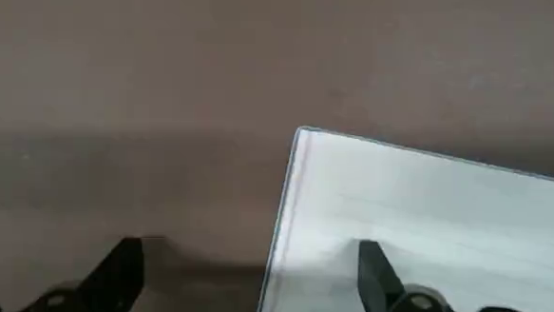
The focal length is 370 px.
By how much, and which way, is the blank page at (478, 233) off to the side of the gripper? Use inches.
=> right 3.4
